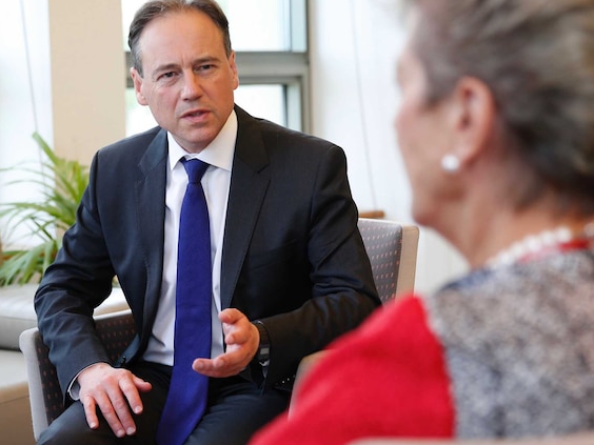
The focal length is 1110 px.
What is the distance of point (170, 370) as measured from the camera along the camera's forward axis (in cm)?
230

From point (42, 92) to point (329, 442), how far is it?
333 centimetres

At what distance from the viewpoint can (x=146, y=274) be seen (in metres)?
2.29

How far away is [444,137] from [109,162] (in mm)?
1482

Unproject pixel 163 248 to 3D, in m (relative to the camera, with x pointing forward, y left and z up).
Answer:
(2.30, 0.28, -0.05)

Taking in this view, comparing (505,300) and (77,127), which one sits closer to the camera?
(505,300)

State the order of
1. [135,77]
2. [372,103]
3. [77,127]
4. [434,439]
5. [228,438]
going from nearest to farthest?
[434,439] → [228,438] → [135,77] → [77,127] → [372,103]

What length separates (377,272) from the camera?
8.62 ft

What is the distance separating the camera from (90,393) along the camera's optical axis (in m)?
2.11

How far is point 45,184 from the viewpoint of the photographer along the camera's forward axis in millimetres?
3950

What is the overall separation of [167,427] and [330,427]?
1273mm

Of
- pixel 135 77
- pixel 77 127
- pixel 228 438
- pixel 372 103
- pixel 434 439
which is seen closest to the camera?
pixel 434 439

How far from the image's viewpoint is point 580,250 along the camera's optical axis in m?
0.99

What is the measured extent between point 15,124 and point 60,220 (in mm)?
509

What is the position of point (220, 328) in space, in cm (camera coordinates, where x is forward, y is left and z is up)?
(225, 16, -22)

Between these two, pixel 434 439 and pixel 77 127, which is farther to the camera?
pixel 77 127

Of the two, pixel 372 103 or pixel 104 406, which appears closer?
pixel 104 406

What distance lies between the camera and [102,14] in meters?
4.19

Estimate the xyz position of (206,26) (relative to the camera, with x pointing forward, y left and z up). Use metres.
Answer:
(2.34, 0.19, 0.42)

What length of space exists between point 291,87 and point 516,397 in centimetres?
459

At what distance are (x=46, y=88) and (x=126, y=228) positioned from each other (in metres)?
1.86

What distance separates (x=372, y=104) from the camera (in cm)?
521

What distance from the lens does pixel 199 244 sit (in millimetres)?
2250
